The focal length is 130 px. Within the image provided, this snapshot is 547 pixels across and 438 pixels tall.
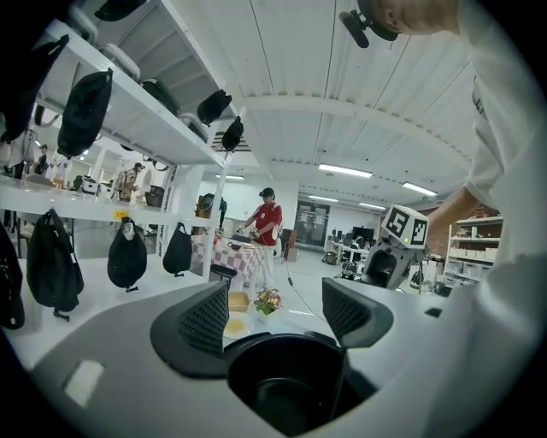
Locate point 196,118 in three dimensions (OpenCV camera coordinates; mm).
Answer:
(-523, -650, 652)

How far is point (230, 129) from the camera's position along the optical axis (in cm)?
79.1

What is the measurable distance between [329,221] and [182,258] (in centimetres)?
463.2

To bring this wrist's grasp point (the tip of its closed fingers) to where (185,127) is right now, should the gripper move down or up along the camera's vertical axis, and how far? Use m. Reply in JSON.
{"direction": "up", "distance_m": 0.484}

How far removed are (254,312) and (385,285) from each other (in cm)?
52.8

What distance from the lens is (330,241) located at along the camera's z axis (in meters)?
4.36

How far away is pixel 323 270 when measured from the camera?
3.44 metres

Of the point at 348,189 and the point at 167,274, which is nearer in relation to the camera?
the point at 167,274

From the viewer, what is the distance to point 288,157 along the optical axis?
333.5 centimetres

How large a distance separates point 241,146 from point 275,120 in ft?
7.11

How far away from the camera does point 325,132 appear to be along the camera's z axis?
207.3 centimetres

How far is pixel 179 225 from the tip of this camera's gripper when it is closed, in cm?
65.3

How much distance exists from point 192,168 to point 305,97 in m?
1.76

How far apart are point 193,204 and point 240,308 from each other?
109.0 cm

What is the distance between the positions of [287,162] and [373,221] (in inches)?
150.97

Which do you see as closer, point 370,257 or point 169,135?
point 370,257

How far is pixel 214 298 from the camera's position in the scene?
6.9 cm

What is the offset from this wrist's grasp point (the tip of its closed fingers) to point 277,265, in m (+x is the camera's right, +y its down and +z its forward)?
(0.043, 1.274, 3.273)

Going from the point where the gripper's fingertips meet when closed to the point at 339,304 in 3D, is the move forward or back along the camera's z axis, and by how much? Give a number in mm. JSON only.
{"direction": "back", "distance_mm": 47}

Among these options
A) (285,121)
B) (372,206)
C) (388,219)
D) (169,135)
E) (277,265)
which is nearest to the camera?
(388,219)

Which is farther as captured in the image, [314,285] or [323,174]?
[323,174]

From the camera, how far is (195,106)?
0.73m

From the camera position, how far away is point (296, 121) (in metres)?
1.99

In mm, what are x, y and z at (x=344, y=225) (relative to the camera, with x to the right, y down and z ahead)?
(2494, 315, 4387)

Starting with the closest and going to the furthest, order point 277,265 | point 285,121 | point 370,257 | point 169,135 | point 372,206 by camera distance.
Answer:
point 370,257, point 169,135, point 285,121, point 277,265, point 372,206

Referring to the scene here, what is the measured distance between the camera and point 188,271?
831 millimetres

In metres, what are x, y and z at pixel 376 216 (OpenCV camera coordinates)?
(3.853, -0.029, 4.212)
